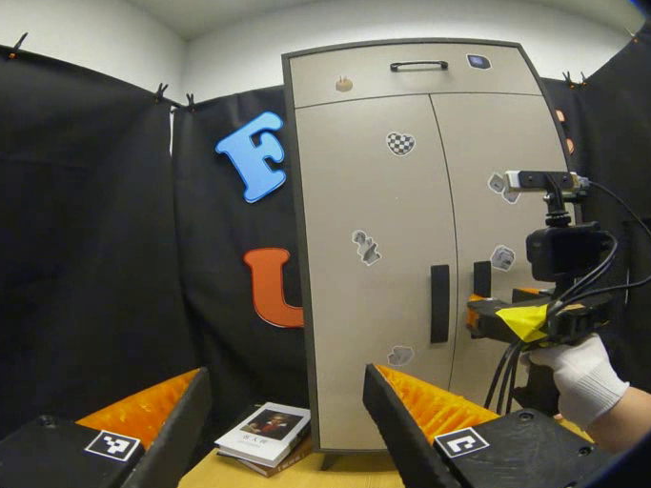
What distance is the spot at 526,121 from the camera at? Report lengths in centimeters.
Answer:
Approx. 43.8 cm
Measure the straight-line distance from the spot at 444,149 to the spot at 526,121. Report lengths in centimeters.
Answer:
Approx. 20.4 cm
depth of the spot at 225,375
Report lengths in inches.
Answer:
Approx. 38.7 in
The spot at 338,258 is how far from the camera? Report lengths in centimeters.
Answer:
Approx. 49.0 cm
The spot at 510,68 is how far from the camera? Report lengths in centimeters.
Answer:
Approx. 43.0 cm
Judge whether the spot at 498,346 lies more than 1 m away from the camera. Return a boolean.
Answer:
False
